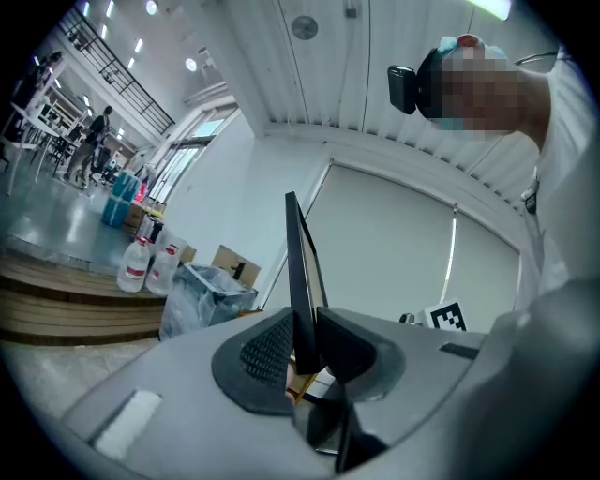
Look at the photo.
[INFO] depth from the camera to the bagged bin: 76 centimetres
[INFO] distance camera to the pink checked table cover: Not visible
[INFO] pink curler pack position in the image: Not found
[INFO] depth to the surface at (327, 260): 144 centimetres
